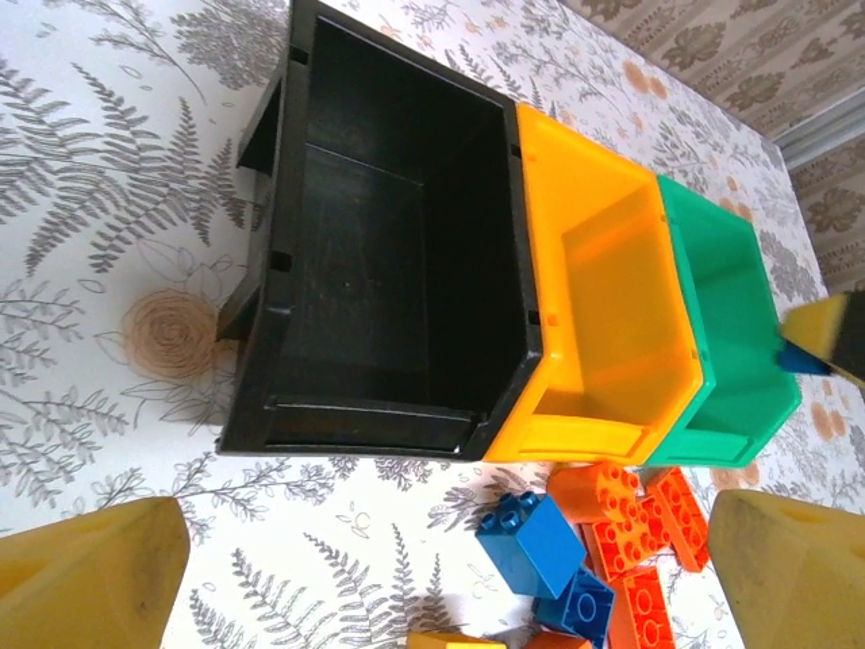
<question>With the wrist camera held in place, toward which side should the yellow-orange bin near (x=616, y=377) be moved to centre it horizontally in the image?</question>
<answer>Left.</answer>
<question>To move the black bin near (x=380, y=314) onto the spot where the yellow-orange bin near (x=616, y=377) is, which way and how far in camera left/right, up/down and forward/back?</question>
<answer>Right 14.2 cm, down 3.9 cm, forward 5.0 cm.</answer>
